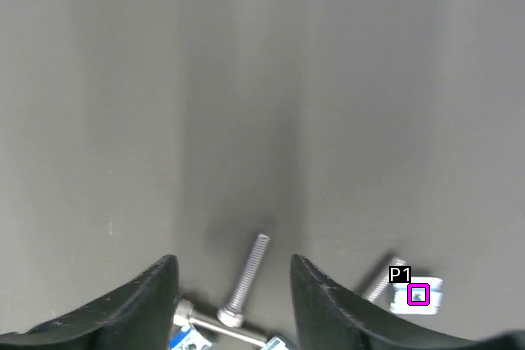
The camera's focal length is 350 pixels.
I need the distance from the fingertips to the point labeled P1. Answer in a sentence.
The gap from the gripper tips to the point labeled P1 is around 8.8 cm.
